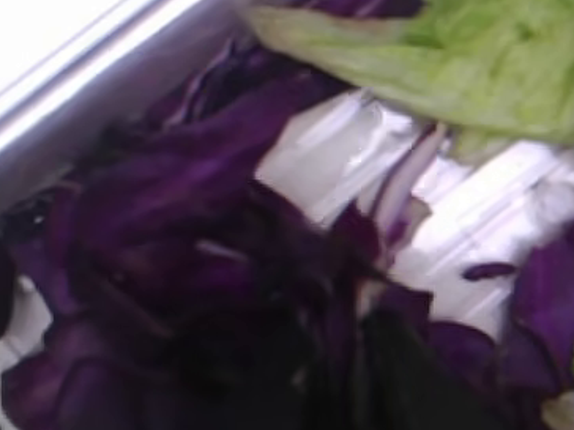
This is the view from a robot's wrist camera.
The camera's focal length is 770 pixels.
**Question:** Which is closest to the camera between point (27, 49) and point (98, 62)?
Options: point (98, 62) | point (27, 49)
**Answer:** point (98, 62)

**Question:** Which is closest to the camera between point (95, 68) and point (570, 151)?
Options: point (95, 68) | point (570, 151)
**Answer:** point (95, 68)

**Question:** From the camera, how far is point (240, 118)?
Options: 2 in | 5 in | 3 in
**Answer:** 5 in

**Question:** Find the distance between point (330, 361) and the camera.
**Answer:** 4 in.

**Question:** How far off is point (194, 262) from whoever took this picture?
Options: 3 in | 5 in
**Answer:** 5 in

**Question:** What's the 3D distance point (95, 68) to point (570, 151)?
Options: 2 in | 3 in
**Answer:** 3 in

